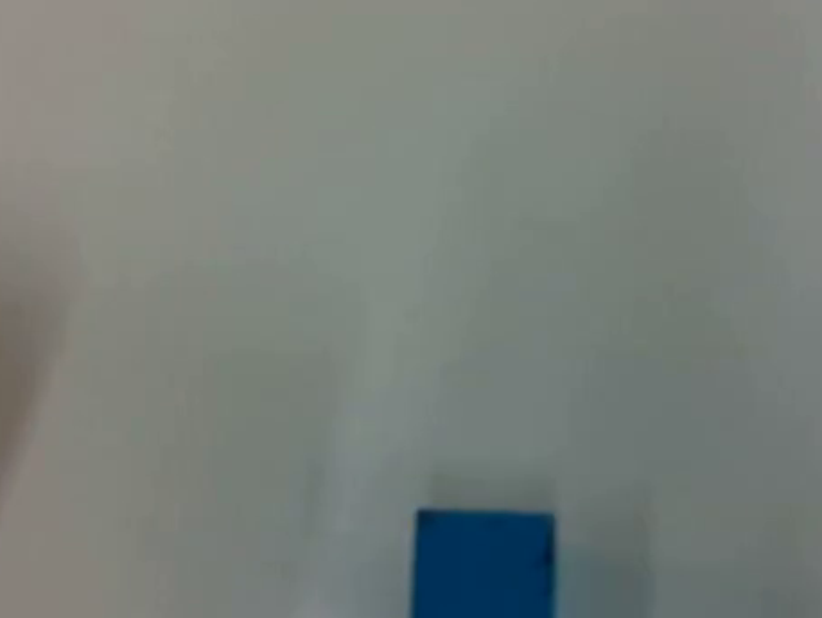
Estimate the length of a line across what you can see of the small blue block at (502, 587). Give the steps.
True span ≈ 4.8 cm
Endpoints: (414, 585), (554, 589)
Apparent span = √((554 - 414)² + (589 - 585)²) = 140 px
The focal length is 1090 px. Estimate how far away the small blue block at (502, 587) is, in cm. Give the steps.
Distance from the camera = focal length × true span / apparent span = 1090 × 4.8 / 140 = 37.4 cm
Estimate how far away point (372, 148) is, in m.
0.492
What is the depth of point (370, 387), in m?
0.455
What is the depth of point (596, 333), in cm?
45.5
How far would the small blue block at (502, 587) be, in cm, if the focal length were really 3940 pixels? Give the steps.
Distance from the camera = focal length × true span / apparent span = 3940 × 4.8 / 140 = 135.1 cm
